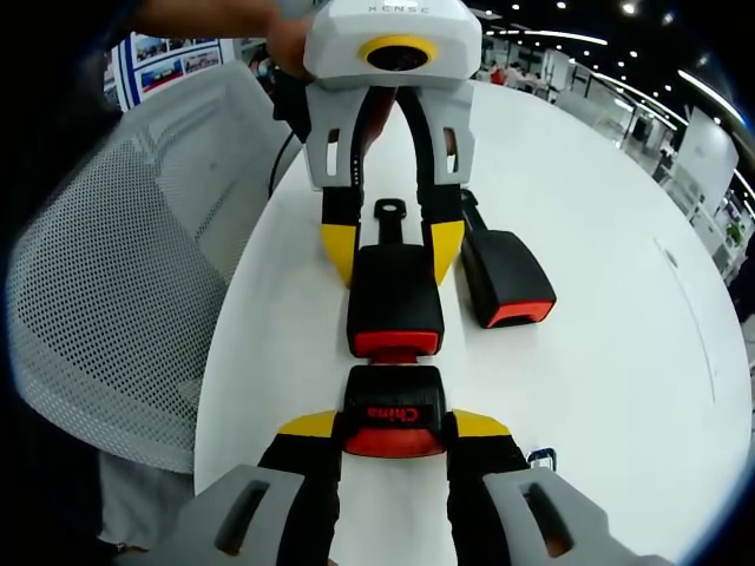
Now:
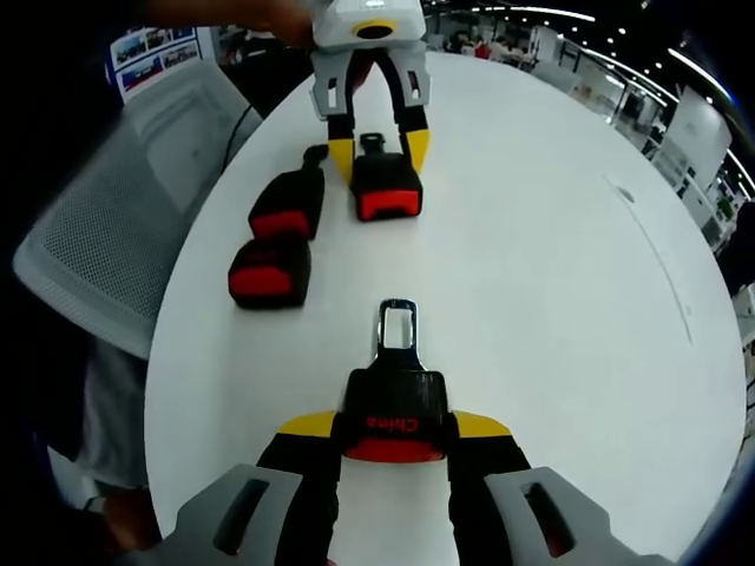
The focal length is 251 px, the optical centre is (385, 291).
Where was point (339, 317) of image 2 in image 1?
hidden
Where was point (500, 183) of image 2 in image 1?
[589, 268]
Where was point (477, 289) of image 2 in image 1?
[584, 404]
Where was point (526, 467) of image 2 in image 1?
on the gripper
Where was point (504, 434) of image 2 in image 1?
on the gripper
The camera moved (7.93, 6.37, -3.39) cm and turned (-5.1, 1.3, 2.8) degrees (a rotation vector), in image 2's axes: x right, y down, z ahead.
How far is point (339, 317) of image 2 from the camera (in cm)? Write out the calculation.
In image 1: hidden, so can't triangulate
Depth by eye ≈ 15.8 cm
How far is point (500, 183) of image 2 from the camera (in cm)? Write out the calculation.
In image 1: (589, 268)
Lens distortion: too large to triangulate
Depth by eye ≈ 22.8 cm
